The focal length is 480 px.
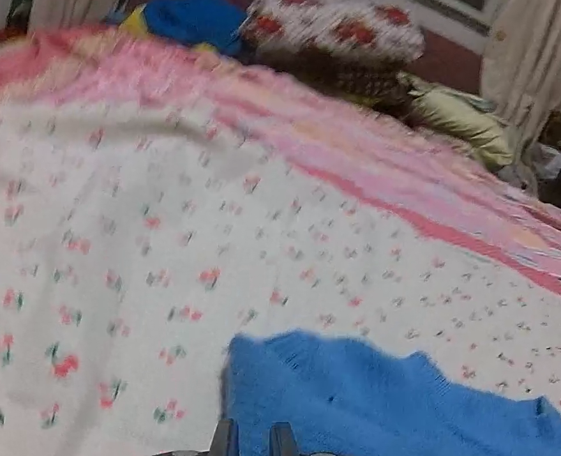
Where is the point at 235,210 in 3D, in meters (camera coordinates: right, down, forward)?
(-0.037, -0.015, 0.399)

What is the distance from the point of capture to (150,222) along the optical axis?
0.33m

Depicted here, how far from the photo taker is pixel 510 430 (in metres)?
0.26

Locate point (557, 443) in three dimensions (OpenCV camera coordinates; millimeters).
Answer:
(196, 138, 264)

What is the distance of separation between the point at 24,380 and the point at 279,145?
0.47 metres

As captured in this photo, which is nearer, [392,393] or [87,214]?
[392,393]

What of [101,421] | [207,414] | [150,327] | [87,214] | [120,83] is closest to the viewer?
[101,421]

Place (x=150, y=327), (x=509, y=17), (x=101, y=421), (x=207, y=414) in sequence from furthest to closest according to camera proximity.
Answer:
(x=509, y=17) > (x=150, y=327) > (x=207, y=414) > (x=101, y=421)

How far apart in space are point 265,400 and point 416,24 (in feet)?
5.34

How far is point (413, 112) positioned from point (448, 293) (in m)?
1.26

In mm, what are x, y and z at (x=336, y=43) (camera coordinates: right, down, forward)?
(186, -614, 1480)

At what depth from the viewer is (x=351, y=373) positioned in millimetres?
246

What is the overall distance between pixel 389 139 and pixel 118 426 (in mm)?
803

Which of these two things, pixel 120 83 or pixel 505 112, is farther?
pixel 505 112

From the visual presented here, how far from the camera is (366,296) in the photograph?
363 mm

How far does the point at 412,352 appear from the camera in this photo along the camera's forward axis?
32.2 cm

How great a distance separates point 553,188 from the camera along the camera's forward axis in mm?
1761

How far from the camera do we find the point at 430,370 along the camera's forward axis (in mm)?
286

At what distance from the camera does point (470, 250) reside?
0.54 m

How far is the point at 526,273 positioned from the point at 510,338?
0.19 m

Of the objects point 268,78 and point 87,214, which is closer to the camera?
point 87,214

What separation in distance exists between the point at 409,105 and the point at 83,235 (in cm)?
152.9

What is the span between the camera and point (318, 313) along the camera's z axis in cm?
30.8
